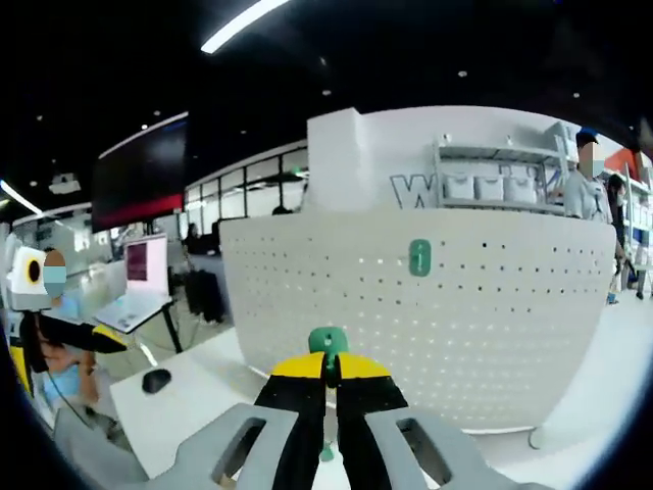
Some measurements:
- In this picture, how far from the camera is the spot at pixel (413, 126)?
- 89.6 inches
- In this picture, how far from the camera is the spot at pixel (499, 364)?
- 7.8 inches
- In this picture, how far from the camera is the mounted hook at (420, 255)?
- 9.4 inches
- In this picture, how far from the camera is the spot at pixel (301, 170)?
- 145.8 inches
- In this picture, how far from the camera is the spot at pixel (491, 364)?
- 8.1 inches
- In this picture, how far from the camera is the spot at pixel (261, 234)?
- 14.1 inches
